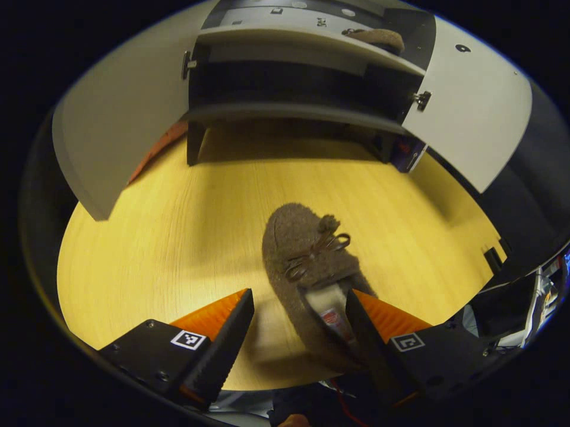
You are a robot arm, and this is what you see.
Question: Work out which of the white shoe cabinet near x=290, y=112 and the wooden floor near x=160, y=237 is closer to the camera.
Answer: Of the white shoe cabinet near x=290, y=112 and the wooden floor near x=160, y=237, the shallower in depth is the wooden floor.

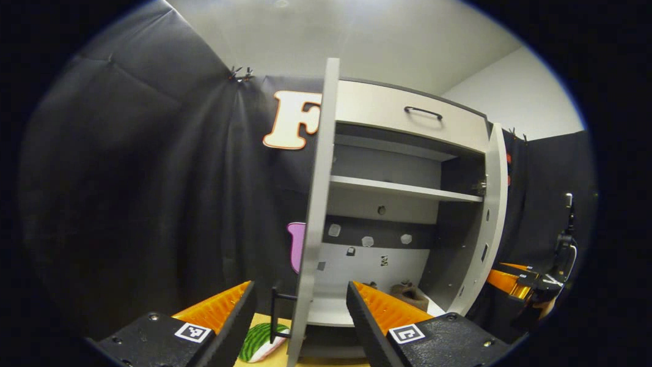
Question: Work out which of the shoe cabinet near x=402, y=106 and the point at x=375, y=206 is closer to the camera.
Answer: Of the shoe cabinet near x=402, y=106 and the point at x=375, y=206, the shallower in depth is the shoe cabinet near x=402, y=106.

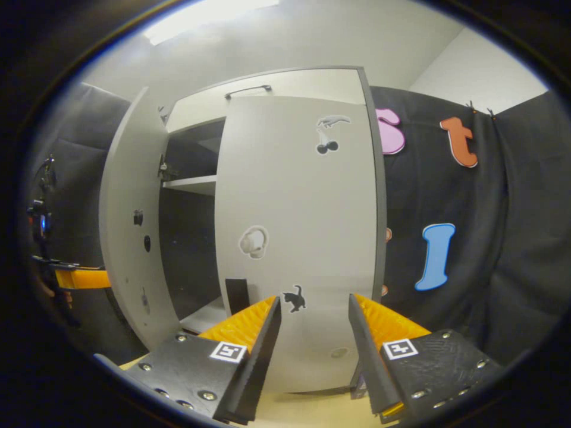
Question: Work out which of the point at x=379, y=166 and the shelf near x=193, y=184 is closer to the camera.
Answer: Of the point at x=379, y=166 and the shelf near x=193, y=184, the shallower in depth is the point at x=379, y=166.

